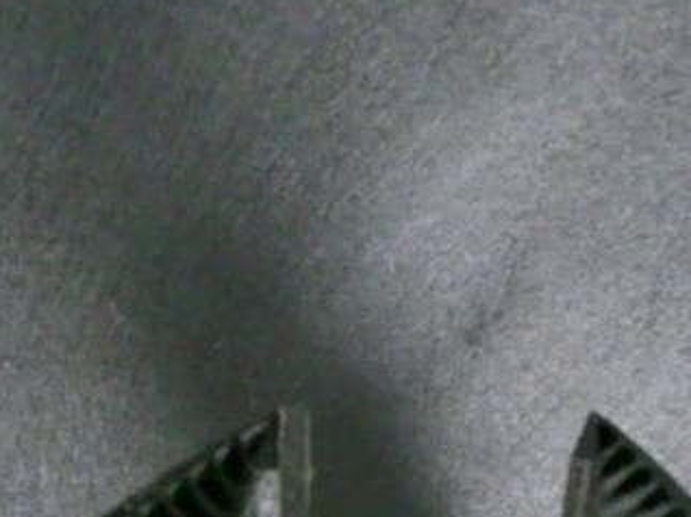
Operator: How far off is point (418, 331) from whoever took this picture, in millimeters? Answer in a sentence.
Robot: The estimated depth of point (418, 331) from the camera is 213 mm.
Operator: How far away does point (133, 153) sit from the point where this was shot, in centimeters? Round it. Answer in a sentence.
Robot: Relative to the camera, point (133, 153) sits at a depth of 20 cm.
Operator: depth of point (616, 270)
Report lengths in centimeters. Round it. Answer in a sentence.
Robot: The range from the camera to point (616, 270) is 21 cm.
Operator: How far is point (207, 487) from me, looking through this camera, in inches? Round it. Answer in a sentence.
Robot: In this image, the depth of point (207, 487) is roughly 5 in.
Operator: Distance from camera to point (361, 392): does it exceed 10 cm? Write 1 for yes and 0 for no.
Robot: 1
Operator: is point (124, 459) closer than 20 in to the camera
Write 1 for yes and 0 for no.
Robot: 1
